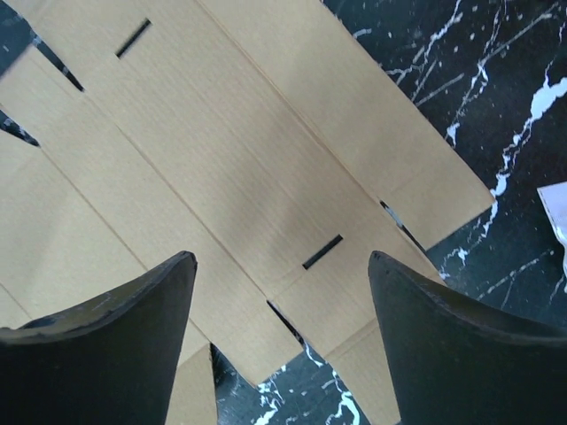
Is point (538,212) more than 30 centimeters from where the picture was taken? Nope.
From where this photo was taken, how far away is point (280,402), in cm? Roughly 22.6 centimeters.
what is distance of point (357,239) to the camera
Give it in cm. Roughly 21.0 centimeters.
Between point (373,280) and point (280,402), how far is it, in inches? Roughly 5.3 inches.
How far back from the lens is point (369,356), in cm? Roughly 21.6 centimeters.
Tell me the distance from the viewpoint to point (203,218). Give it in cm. Roughly 21.9 centimeters.
